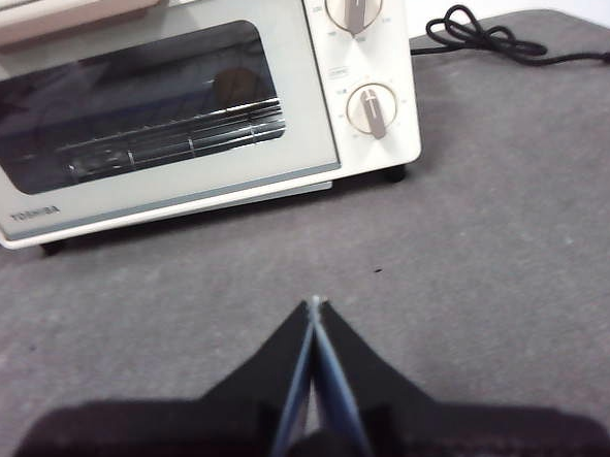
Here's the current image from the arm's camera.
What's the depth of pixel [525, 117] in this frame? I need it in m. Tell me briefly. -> Close to 0.442 metres.
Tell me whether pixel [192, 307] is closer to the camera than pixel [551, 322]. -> Nope.
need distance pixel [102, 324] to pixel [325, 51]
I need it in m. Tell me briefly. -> Estimated: 0.247 metres.
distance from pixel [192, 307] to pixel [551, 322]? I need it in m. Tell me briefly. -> Around 0.226 metres, point to point.
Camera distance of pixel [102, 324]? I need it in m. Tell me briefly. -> Looks like 0.336 metres.
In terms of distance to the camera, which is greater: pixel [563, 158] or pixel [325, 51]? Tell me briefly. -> Pixel [563, 158], I'd say.
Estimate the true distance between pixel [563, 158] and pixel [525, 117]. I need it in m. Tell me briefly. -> roughly 0.086 metres
